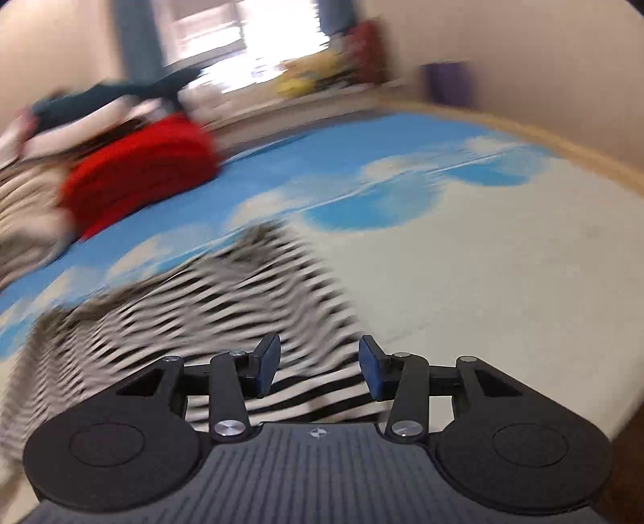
Ranking the spot at pixel (525, 162) and the spot at pixel (551, 306) by depth, the farther comes out as the spot at pixel (525, 162).
Between the spot at pixel (381, 208) and the spot at pixel (146, 136), the more distant from the lens is the spot at pixel (146, 136).
Measured from the camera, the spot at pixel (473, 353) is 9.5 in away.
In camera coordinates, the spot at pixel (239, 45) has a depth of 69.2 in.
Measured point to point, the spot at pixel (146, 136) and the spot at pixel (381, 208) are 31.7 in apart.
The direct distance between the spot at pixel (473, 353) and the spot at pixel (239, 45) works out to 96.6 in.
